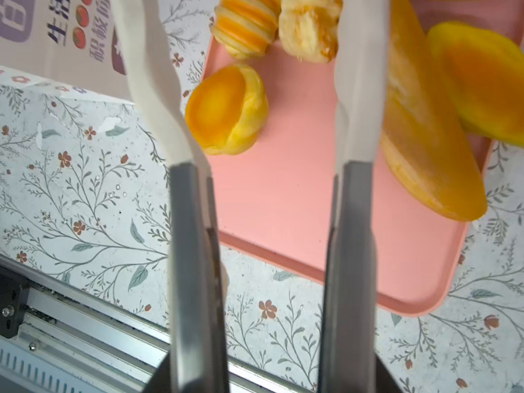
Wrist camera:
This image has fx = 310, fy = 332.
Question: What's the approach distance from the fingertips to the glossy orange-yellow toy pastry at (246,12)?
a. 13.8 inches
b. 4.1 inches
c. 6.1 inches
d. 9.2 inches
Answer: d.

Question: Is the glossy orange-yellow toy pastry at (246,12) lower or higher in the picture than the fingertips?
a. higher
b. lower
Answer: a.

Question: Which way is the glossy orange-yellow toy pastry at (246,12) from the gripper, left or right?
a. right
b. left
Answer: b.

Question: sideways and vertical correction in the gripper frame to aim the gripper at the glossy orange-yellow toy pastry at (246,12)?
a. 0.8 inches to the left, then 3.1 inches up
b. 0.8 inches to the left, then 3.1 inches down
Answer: a.

